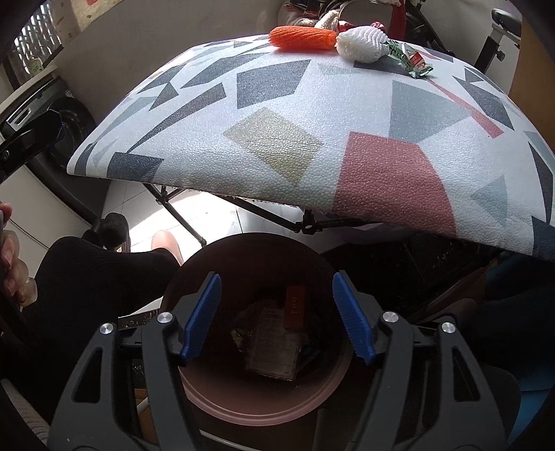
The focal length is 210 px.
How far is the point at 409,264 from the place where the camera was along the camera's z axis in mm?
535

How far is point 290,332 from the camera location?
1.186 ft

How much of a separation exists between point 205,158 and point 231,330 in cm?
37.0

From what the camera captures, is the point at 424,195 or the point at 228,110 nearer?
the point at 424,195

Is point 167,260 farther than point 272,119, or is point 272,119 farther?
point 167,260

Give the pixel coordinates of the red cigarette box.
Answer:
(295, 307)

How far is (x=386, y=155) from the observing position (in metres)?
0.13

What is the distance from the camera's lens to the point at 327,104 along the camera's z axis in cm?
17.0

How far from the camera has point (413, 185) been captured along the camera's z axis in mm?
115

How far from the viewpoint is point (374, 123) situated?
0.15 metres

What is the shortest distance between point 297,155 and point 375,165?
53mm

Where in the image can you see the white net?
(361,43)

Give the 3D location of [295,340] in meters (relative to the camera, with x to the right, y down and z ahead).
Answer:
(0.032, 0.219, 0.351)

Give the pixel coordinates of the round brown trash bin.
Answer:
[194, 389]

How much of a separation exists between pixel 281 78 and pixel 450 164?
0.21m

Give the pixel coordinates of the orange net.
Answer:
(302, 37)

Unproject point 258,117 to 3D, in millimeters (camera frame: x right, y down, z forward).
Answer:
(-17, -94, 175)

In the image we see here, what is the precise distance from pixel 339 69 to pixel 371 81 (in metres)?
0.05

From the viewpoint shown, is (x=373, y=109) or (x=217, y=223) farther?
(x=217, y=223)

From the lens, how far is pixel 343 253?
595mm

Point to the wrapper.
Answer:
(409, 59)

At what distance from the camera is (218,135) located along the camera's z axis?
0.17 metres
